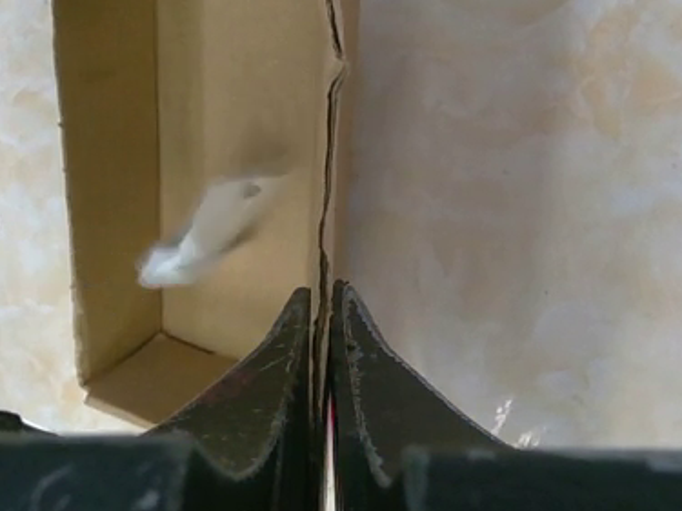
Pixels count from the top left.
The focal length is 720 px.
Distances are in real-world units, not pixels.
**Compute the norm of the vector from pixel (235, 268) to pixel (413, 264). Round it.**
Straight-line distance, pixel (235, 268) to pixel (413, 264): 7 cm.

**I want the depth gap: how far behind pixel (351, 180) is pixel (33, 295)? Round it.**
Seen from the camera, pixel (33, 295) lies further off than pixel (351, 180) by about 9 cm.

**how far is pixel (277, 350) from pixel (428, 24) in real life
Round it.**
The distance of pixel (428, 24) from pixel (277, 350) is about 19 cm.

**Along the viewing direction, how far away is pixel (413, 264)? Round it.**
Pixel (413, 264) sits 28 cm from the camera.

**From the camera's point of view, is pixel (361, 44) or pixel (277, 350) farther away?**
Of pixel (277, 350) and pixel (361, 44), the more distant from the viewpoint is pixel (361, 44).

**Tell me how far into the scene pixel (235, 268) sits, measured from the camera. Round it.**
Seen from the camera, pixel (235, 268) lies at a depth of 30 cm.

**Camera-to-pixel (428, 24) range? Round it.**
The image puts pixel (428, 24) at a depth of 26 cm.

